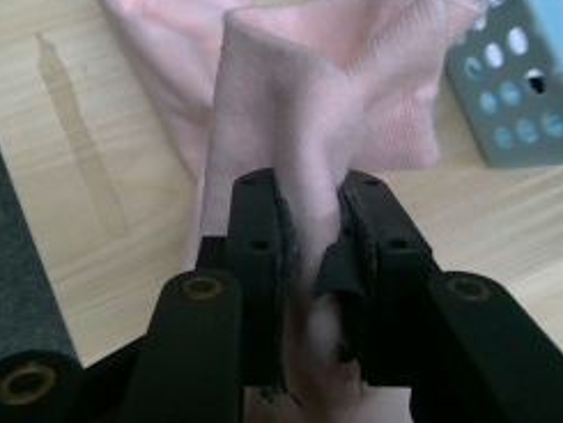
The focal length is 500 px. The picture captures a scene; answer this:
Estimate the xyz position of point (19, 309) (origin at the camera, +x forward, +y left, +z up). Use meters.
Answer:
(0.796, 0.424, -0.158)

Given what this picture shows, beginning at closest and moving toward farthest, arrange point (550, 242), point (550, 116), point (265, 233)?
point (265, 233) < point (550, 116) < point (550, 242)

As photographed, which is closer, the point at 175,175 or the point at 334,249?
the point at 334,249

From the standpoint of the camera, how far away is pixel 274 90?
93 mm

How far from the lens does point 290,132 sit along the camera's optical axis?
0.290 feet

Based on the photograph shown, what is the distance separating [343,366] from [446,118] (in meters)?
0.164

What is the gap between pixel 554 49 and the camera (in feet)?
0.449

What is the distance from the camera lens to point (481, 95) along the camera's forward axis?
20.1cm

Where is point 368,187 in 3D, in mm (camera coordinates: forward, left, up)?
(98, -17, 5)

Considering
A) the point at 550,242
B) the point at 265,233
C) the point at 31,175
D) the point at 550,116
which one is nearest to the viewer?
the point at 265,233

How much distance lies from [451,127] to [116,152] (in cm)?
14.5

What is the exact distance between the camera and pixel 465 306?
0.068 meters

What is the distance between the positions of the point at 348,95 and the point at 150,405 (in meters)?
0.060

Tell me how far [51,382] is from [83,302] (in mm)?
153

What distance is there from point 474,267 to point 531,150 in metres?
0.059

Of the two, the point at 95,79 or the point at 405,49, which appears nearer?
the point at 405,49

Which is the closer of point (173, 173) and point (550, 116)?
point (550, 116)

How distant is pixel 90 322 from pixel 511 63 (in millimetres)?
186

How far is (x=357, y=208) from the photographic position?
8.9cm

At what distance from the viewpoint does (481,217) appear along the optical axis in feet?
0.729

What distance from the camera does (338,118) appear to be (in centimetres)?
8.7

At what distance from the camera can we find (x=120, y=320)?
7.95 inches

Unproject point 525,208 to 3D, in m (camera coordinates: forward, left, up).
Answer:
(0.225, -0.108, 0.002)
